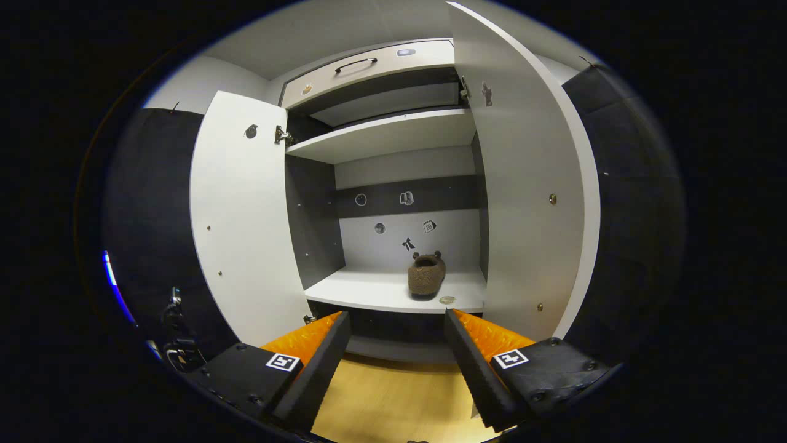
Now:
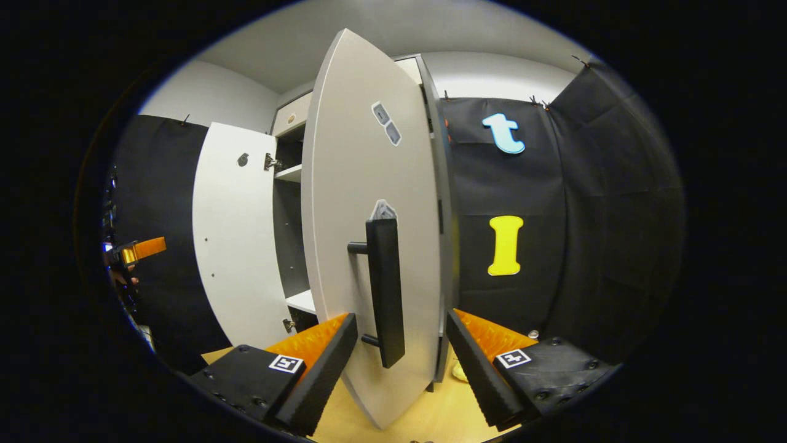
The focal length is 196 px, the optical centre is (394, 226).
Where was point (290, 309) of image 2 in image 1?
[310, 303]
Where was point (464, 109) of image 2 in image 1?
hidden
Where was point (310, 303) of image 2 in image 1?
[333, 293]
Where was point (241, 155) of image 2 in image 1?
[250, 127]
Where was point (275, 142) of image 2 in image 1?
[285, 114]
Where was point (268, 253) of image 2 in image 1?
[282, 238]
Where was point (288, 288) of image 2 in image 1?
[305, 279]
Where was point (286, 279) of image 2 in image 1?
[303, 268]
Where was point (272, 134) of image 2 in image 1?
[281, 106]
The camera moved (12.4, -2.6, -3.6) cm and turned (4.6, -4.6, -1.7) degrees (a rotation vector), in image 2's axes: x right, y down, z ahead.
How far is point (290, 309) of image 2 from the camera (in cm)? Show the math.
Same point in image 1: (310, 303)
Lens distortion: too large to triangulate
Depth ≈ 52.0 cm
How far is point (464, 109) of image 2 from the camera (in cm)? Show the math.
Same point in image 1: hidden, so can't triangulate
Depth ≈ 83.7 cm
